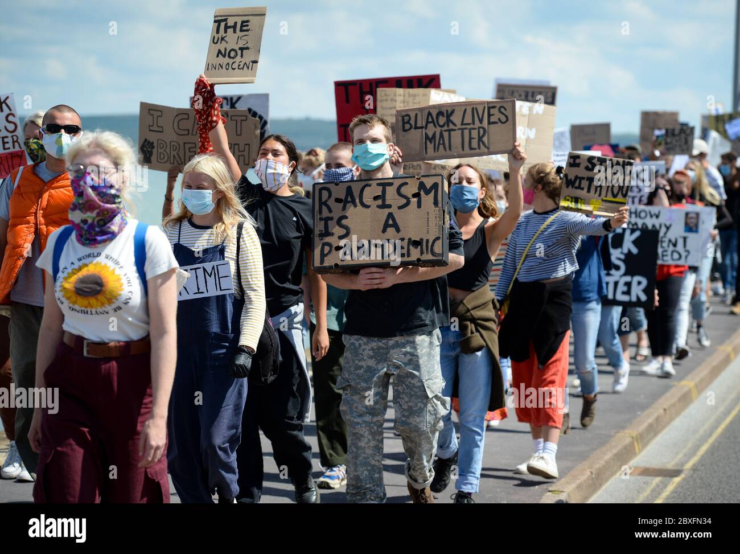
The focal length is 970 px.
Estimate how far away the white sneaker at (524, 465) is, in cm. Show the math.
Edges: (533, 453), (525, 475)
Physical size parallel to the image plane: about 16.8 cm
Size in pixels = sqrt((533 - 525)^2 + (475 - 453)^2) = 23 px
Depth = focal length * physical size / size in pixels = 970 * 16.8 / 23 = 708.5 cm
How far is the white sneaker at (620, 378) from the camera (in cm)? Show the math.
Edges: (625, 360), (621, 392)
Physical size parallel to the image plane: about 34.9 cm
Size in pixels = sqrt((625 - 621)^2 + (392 - 360)^2) = 32 px
Depth = focal length * physical size / size in pixels = 970 * 34.9 / 32 = 1057.9 cm
